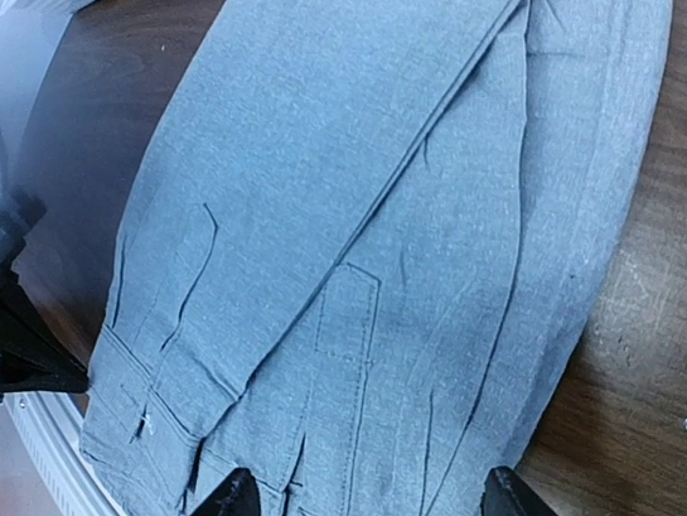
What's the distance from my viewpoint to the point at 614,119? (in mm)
113mm.
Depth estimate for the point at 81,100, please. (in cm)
36.1cm.
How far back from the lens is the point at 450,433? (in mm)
134mm.
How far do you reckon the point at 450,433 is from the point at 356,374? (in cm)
4.1cm.
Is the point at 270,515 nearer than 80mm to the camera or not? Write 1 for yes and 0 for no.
0
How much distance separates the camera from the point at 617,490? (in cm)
10.5cm.
